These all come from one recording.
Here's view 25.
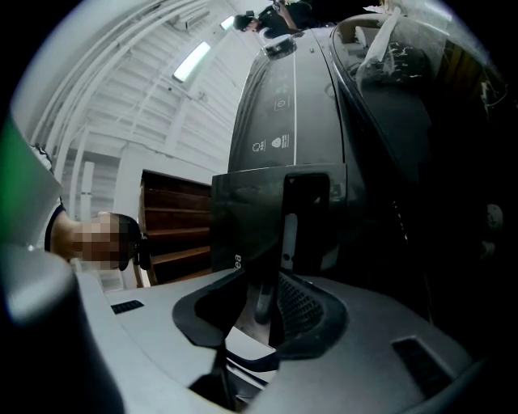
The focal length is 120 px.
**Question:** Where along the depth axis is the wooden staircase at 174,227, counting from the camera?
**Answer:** 1.37 metres

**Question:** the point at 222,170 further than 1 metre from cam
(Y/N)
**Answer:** Y

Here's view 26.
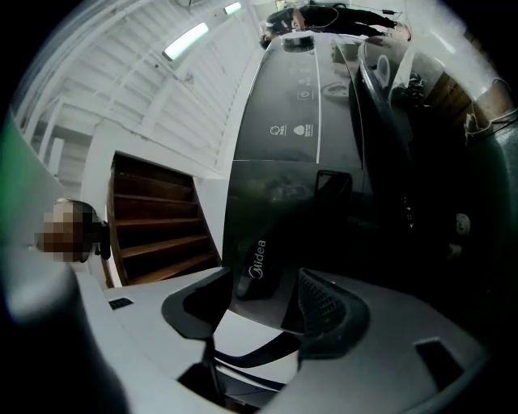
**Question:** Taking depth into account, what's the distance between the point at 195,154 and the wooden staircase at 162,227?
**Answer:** 1.57 metres

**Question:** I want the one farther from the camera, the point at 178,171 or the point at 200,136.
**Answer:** the point at 200,136

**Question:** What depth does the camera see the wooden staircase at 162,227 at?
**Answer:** 1.21 metres

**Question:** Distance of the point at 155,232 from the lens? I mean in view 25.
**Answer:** 1.09 metres

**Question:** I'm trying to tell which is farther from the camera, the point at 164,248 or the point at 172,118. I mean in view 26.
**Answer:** the point at 172,118

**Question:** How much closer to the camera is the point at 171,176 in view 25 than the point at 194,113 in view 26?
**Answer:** 0.44 metres

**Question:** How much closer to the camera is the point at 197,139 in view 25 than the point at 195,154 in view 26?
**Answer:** 0.29 metres

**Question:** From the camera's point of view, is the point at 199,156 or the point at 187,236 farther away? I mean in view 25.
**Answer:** the point at 199,156

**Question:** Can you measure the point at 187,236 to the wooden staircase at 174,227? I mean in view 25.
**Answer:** 0.21 metres

